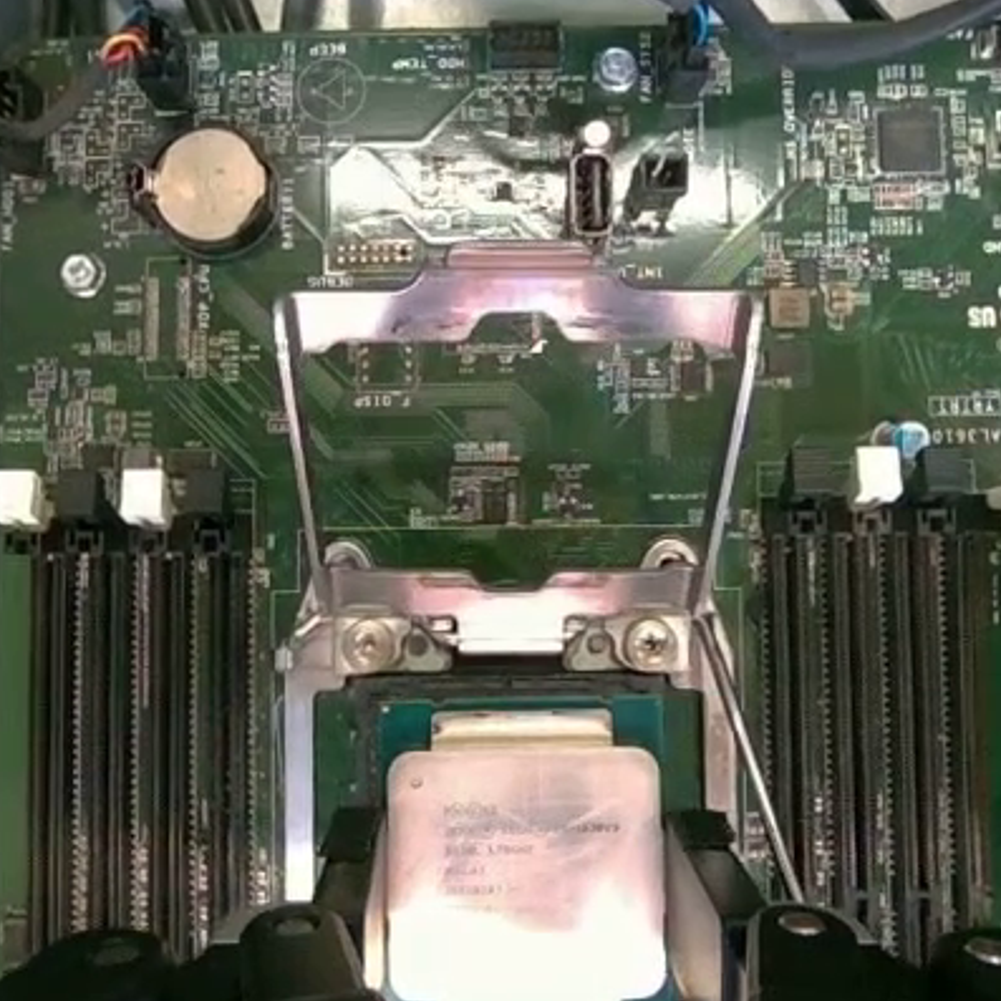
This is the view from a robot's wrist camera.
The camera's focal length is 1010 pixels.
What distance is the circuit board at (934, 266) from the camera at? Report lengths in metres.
~0.173 metres
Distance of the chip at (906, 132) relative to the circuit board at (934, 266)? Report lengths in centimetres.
~2.4 centimetres
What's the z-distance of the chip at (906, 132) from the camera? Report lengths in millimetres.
~175 millimetres
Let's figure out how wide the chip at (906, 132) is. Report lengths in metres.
~0.012 metres
